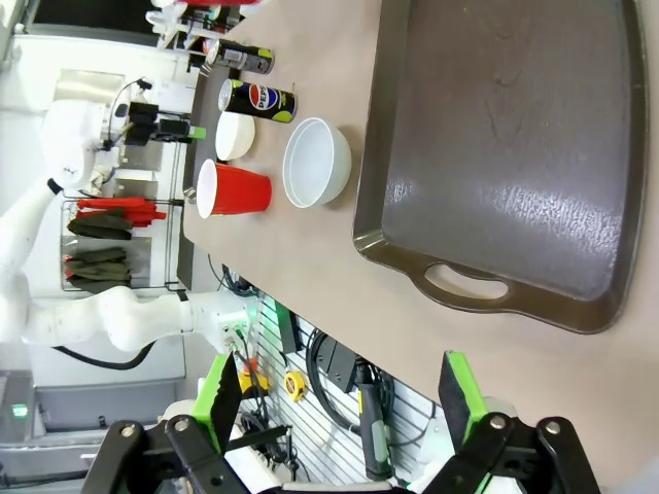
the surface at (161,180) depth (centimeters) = 351.7
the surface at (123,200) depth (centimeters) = 318.8
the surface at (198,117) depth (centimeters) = 97.4
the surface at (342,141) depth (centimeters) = 41.9
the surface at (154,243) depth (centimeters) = 362.9
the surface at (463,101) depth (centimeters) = 31.7
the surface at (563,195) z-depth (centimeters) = 24.8
